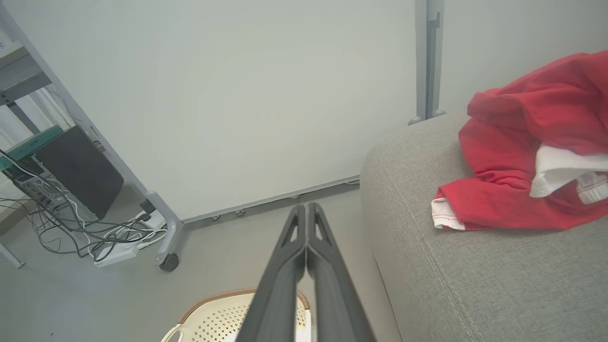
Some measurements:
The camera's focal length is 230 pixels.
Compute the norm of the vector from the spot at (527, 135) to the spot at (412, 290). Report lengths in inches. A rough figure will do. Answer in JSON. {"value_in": 8}
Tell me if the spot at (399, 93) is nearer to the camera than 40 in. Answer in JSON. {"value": true}
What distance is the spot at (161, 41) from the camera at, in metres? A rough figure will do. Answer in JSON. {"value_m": 0.57}
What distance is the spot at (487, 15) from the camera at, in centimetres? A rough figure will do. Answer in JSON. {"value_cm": 58}
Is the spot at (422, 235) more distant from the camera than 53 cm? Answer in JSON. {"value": false}
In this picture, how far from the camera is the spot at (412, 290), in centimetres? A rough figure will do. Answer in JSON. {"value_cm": 28}
